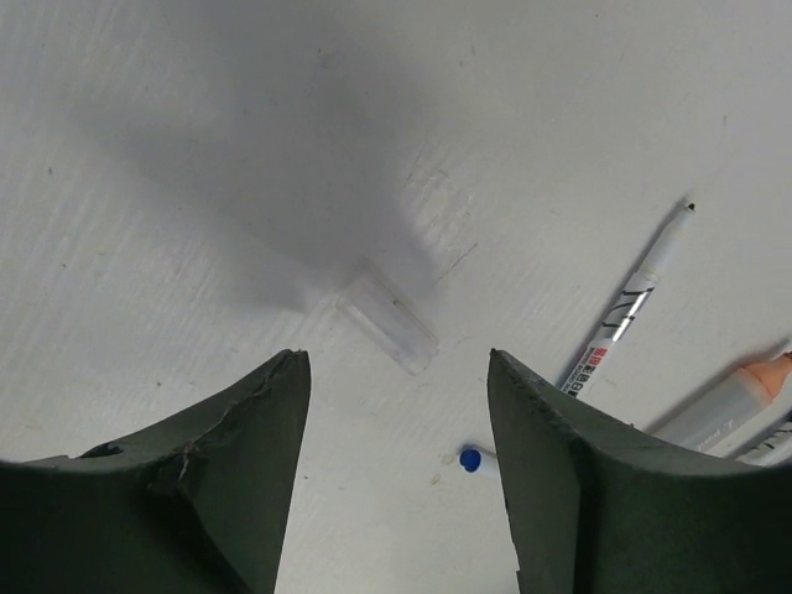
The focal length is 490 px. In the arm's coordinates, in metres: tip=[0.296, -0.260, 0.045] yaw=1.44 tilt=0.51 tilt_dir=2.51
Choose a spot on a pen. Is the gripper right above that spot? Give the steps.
Pen: at (641, 284)
Spot straight below the gripper: (376, 316)
Error right in the picture ≈ 0.102 m
Error up in the picture ≈ 0.007 m
Picture right, in the arm's axes = (cos(yaw), sin(yaw)) = (cos(1.44), sin(1.44)) = (0.130, 0.991)
Picture up, in the arm's axes = (-sin(yaw), cos(yaw)) = (-0.991, 0.130)
Move = error right × picture right + error up × picture up = 0.102 × (0.130, 0.991) + 0.007 × (-0.991, 0.130) = (0.006, 0.102) m
Target = tip + move = (0.296, -0.260) + (0.006, 0.102) = (0.302, -0.158) m
Distance to move = √(0.006² + 0.102²) = 0.102 m
Lined up (within 0.02 m)? 0.102 ≥ 0.02, so no
